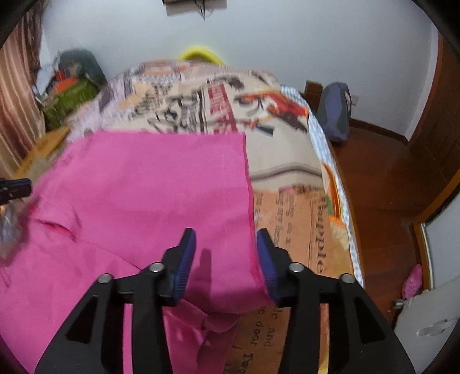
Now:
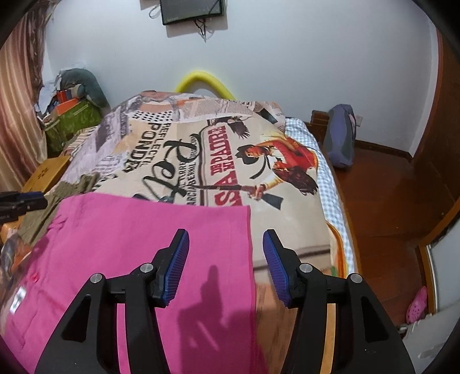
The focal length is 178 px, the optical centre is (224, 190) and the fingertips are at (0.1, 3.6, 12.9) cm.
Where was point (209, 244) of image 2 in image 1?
[208, 160]
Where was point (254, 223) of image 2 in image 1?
[249, 146]
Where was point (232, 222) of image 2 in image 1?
[229, 145]
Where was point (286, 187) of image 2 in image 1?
[278, 121]
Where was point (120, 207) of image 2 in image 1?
[126, 140]
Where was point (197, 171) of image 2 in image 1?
[198, 113]
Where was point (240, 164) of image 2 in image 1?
[236, 107]
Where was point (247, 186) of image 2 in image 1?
[243, 121]
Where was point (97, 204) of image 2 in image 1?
[104, 138]
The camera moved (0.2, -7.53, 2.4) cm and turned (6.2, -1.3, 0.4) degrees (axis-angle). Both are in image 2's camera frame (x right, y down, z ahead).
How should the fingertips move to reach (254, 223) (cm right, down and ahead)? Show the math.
Same point in image 1: (249, 146)
Lens distortion: small
Corrected for the turn = (249, 146) rotated by (-6.2, 1.3, -0.4) degrees = (252, 166)
Parallax in y = 166 - 223 = -57 px
Pixels from centre = 166 - 190 = -24 px
Depth = (focal length × move down - pixels from centre × move ahead) / parallax = (178 × (-7.53) - (-24) × 2.4) / (-57) = (-1340.34 - (-57.6)) / (-57) = -1282.74 / (-57) = 22.5 cm
Right of the camera = (x - centre x) × depth / focal length = (254 - 224) × 22.5 / 178 = 3.8 cm
Down from the camera = (y - centre y) × depth / focal length = (223 - 190) × 22.5 / 178 = 4.2 cm
Offset = (right, down, depth) - fingertips = (3.8, 4.2, 22.5) - (0.1, 3.6, 12.9) = (3.7, 0.6, 9.6) cm
Between the fingers? no
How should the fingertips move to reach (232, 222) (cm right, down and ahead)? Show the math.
Same point in image 1: (229, 145)
Lens distortion: small
Corrected for the turn = (229, 145) rotated by (-6.2, 1.3, -0.4) degrees = (233, 165)
Parallax in y = 165 - 222 = -57 px
Pixels from centre = 165 - 190 = -25 px
Depth = (focal length × move down - pixels from centre × move ahead) / parallax = (178 × (-7.53) - (-25) × 2.4) / (-57) = (-1340.34 - (-60)) / (-57) = -1280.34 / (-57) = 22.5 cm
Right of the camera = (x - centre x) × depth / focal length = (232 - 224) × 22.5 / 178 = 1.0 cm
Down from the camera = (y - centre y) × depth / focal length = (222 - 190) × 22.5 / 178 = 4.0 cm
Offset = (right, down, depth) - fingertips = (1.0, 4.0, 22.5) - (0.1, 3.6, 12.9) = (0.9, 0.4, 9.6) cm
Between the fingers? no
